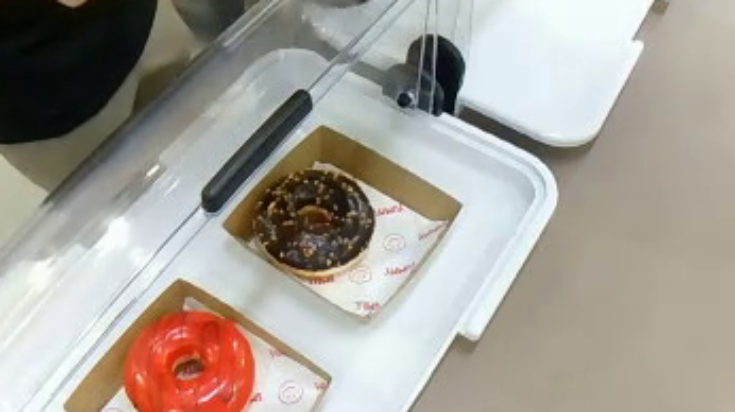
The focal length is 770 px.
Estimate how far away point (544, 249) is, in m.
0.625
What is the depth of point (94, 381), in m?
0.511
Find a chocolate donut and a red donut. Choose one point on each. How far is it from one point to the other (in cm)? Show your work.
Chocolate donut: at (311, 219), depth ≈ 59.5 cm
Red donut: at (190, 364), depth ≈ 51.9 cm
Gap in the image plane ≈ 12.9 cm
Depth gap = 59.5 − 51.9 = 7.6 cm
Straight-line distance = √(gap in the image plane² + depth gap²) = √(12.9² + 7.6²) = 15.0 cm
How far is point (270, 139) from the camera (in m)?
0.417
